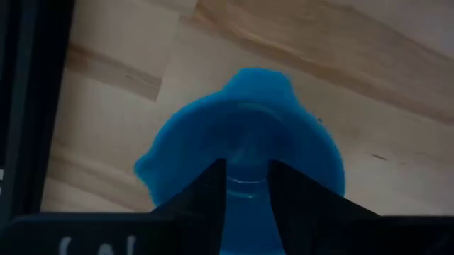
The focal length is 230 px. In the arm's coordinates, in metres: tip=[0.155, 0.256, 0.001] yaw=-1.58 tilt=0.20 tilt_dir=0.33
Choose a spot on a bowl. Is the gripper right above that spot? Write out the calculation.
Bowl: at (241, 124)
Spot straight below the gripper: (249, 162)
Offset right in the image ≈ -0.004 m
Offset up in the image ≈ 0.020 m
Image right, in the arm's axes = (cos(yaw), sin(yaw)) = (cos(-1.58), sin(-1.58)) = (-0.009, -1.000)
Image up, in the arm's axes = (-sin(yaw), cos(yaw)) = (1.000, -0.009)
Move = offset right * image right + offset up * image up = -0.004 * (-0.009, -1.000) + 0.020 * (1.000, -0.009) = (0.020, 0.004) m
Target = tip + move = (0.155, 0.256) + (0.020, 0.004) = (0.175, 0.260) m
Distance to move = sqrt(0.020^2 + 0.004^2) = 0.02040 m
Lined up (within 0.02 m)? 0.02040 >= 0.02, so no
